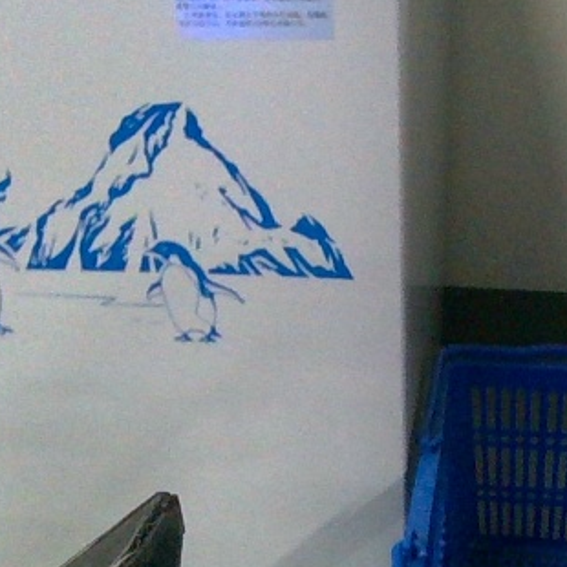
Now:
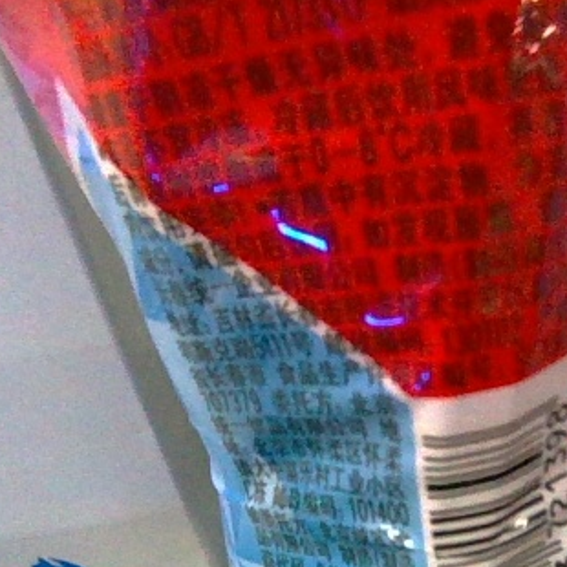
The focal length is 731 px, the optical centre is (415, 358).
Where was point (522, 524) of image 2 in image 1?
out of view
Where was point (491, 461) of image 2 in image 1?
out of view
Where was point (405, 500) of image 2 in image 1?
out of view
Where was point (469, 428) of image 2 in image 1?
out of view
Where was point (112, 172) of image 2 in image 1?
out of view
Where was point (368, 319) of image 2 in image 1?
out of view
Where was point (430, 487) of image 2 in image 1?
out of view
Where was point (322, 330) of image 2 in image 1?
out of view
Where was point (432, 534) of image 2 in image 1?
out of view
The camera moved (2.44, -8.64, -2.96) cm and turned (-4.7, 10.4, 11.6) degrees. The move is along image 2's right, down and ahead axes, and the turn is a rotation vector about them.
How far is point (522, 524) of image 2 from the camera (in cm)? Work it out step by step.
In image 1: out of view, so can't triangulate
Depth by eye: about 6.2 cm
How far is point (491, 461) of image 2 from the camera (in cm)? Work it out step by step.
In image 1: out of view, so can't triangulate
Depth by eye: about 6.1 cm
